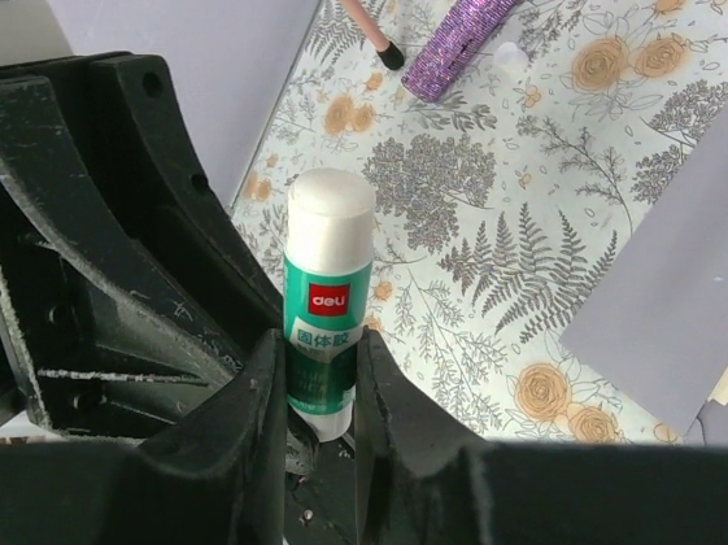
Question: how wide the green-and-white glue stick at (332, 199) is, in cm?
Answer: It measures about 1.8 cm.

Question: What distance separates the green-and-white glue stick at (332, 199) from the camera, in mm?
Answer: Around 109 mm.

